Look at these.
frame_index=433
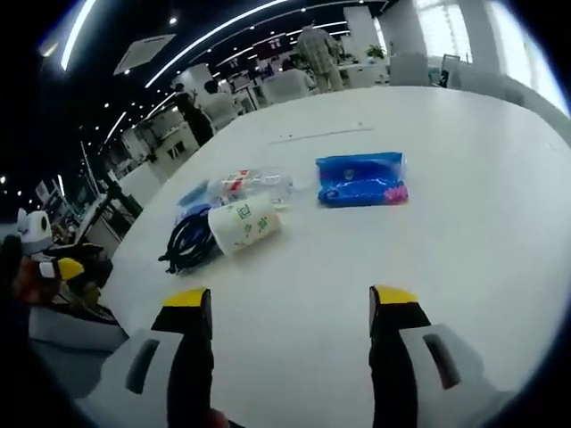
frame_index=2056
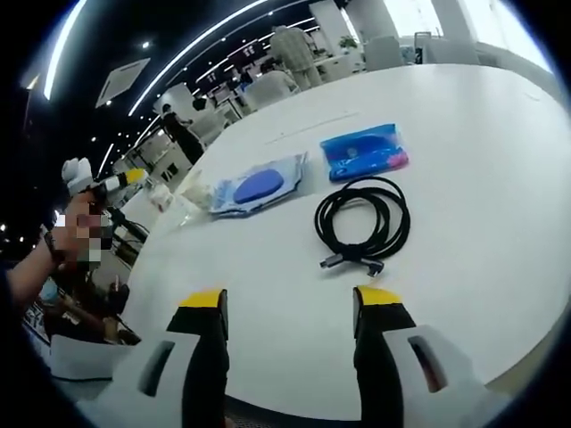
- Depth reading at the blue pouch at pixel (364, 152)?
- 268 mm
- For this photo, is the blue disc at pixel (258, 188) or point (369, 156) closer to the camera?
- point (369, 156)
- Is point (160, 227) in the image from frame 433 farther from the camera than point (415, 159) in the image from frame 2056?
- yes
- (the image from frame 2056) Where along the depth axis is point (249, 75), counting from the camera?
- 2514 mm
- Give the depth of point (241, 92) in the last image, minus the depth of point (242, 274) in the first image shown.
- 2791 mm
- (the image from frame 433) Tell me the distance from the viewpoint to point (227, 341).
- 163 mm
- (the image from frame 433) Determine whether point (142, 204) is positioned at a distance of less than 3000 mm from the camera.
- yes
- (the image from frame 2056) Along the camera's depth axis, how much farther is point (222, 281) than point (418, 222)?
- 72 mm
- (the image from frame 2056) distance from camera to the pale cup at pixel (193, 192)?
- 355 mm
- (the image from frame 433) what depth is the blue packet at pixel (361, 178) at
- 257 mm
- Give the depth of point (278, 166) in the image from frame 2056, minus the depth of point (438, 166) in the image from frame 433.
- 121 mm
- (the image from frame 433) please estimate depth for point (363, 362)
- 113 mm
